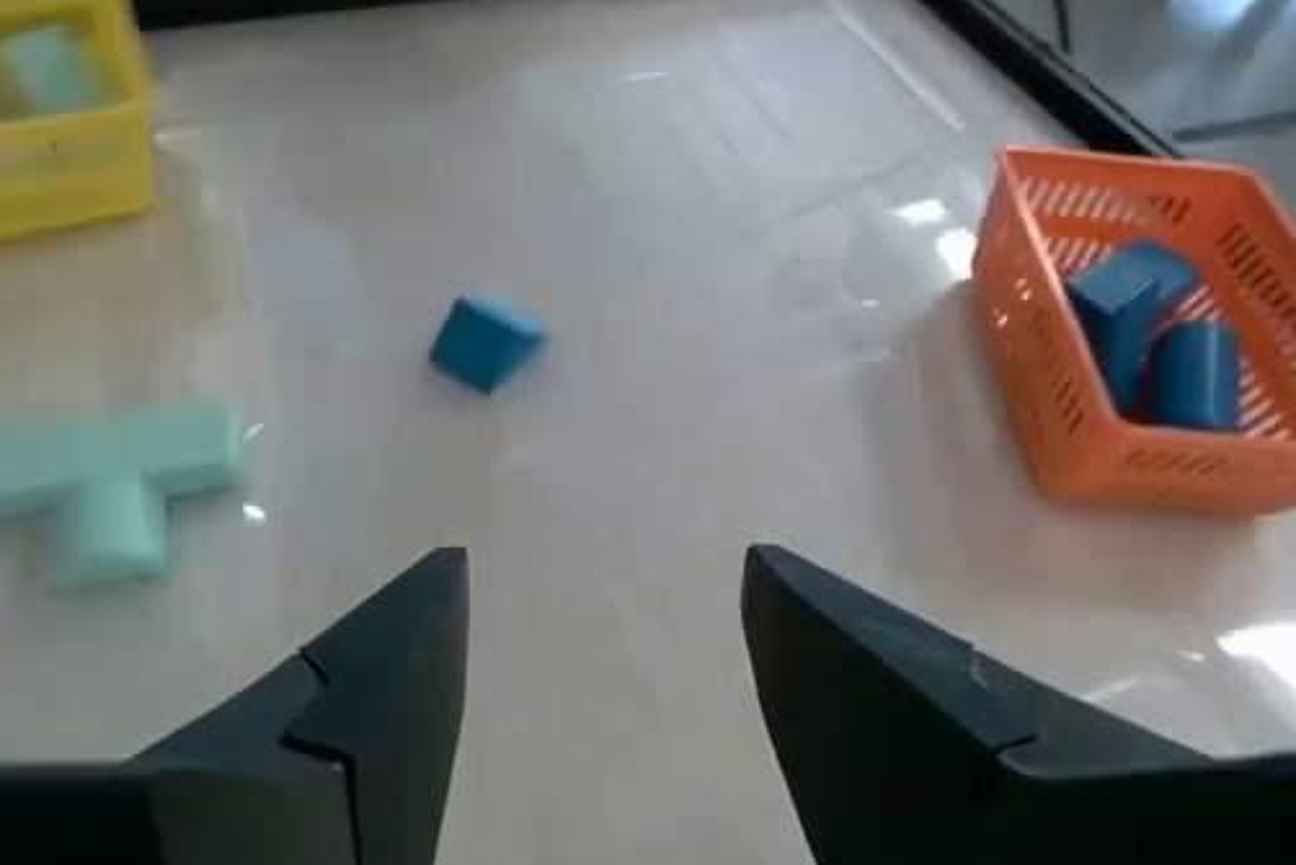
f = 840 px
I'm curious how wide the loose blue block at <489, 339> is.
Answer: 3.4 cm.
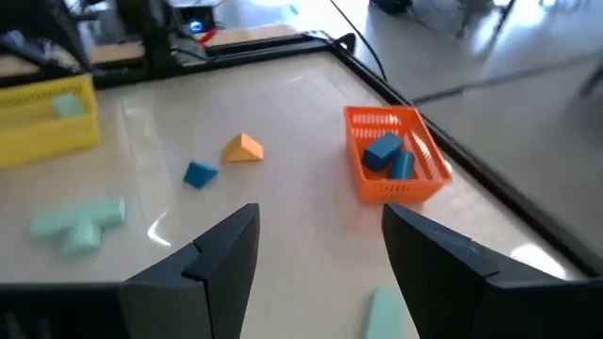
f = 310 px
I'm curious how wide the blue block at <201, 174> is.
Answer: 3.5 cm.
